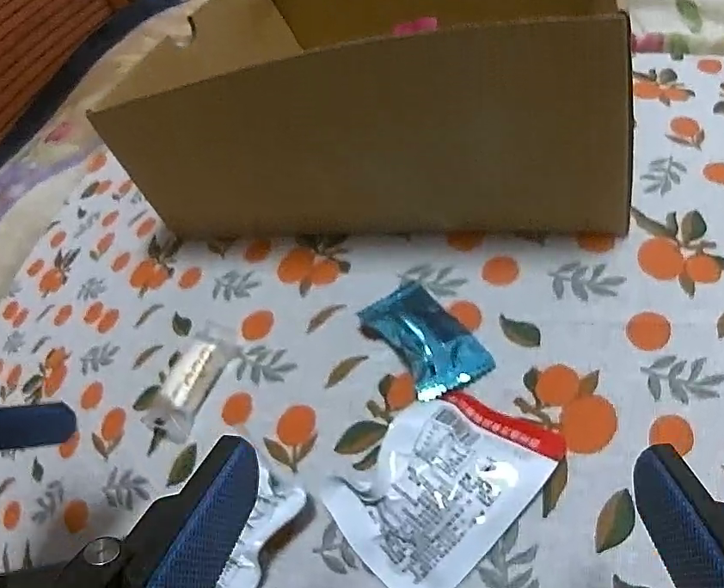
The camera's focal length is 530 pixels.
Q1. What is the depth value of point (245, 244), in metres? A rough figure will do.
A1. approximately 0.35m

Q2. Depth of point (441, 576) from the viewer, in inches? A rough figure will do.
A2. approximately 7in

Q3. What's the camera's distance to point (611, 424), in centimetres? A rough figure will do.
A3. approximately 19cm

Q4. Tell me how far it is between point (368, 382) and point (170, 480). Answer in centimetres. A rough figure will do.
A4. approximately 12cm

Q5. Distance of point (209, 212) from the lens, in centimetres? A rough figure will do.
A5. approximately 33cm

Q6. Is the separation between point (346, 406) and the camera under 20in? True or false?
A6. true

